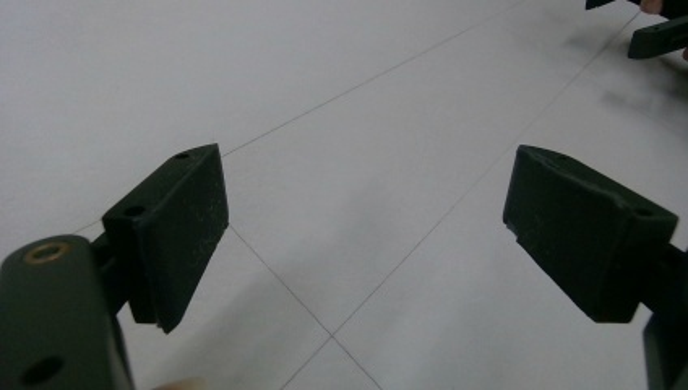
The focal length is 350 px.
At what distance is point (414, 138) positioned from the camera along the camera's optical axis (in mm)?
200

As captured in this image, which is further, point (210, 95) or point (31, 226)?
point (210, 95)

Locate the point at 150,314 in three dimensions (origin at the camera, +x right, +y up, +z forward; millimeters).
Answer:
(-40, -25, 72)

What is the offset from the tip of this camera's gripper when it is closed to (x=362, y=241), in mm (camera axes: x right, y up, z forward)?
(3, -25, 45)

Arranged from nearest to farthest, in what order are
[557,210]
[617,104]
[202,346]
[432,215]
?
[557,210] < [202,346] < [432,215] < [617,104]

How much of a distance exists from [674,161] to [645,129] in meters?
0.03

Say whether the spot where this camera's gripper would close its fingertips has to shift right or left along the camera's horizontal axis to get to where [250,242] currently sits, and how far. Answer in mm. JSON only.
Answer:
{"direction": "left", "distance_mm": 43}

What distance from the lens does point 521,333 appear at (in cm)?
14.4

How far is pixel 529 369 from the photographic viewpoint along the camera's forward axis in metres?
0.14

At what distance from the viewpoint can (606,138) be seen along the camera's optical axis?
0.804ft

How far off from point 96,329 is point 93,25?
220 mm

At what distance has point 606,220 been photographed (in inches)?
2.75

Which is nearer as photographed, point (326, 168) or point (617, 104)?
point (326, 168)

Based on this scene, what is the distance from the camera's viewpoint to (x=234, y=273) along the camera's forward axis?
0.442 feet

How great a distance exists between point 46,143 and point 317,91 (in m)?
0.13

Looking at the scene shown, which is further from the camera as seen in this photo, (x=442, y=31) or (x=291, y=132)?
(x=442, y=31)

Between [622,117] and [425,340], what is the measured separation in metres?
0.26

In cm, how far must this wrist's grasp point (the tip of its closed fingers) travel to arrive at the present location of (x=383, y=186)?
6.8

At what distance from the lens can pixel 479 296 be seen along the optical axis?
0.491ft

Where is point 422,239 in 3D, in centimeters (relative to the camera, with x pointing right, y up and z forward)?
(3.6, -2.0, 16.0)

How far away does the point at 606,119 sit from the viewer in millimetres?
261

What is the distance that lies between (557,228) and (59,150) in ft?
0.61

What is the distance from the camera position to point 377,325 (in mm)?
133

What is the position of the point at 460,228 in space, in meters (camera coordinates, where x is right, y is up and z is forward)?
(0.056, -0.016, 0.169)

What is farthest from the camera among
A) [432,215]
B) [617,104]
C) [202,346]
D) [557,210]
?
[617,104]

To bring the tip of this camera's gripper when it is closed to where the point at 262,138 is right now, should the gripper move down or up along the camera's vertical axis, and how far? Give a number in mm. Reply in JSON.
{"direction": "up", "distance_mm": 23}

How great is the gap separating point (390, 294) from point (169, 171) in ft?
0.31
